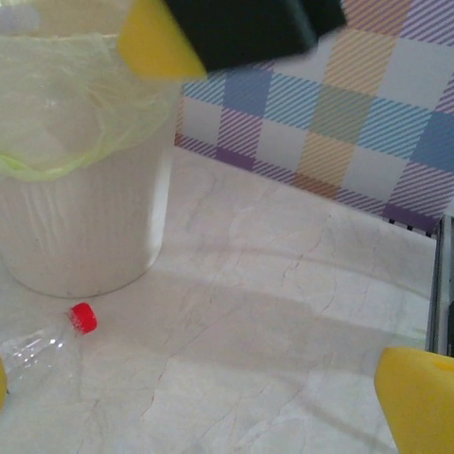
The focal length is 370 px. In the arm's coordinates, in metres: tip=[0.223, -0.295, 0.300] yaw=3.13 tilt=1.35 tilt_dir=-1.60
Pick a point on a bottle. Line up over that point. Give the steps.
Bottle: at (28, 354)
Spot straight below the gripper: below the picture
Error right in the picture ≈ -0.152 m
Error up in the picture ≈ 0.173 m
Picture right, in the arm's axes = (cos(yaw), sin(yaw)) = (cos(3.13), sin(3.13)) = (-1.000, 0.012)
Picture up, in the arm's axes = (-sin(yaw), cos(yaw)) = (-0.012, -1.000)
Move = error right × picture right + error up × picture up = -0.152 × (-1.000, 0.012) + 0.173 × (-0.012, -1.000) = (0.150, -0.175) m
New position = tip + move = (0.223, -0.295) + (0.150, -0.175) = (0.373, -0.470) m
Distance to move = √(0.150² + (-0.175)²) = 0.230 m
Lined up to begin with (within 0.02 m)? 0.230 ≥ 0.02, so no
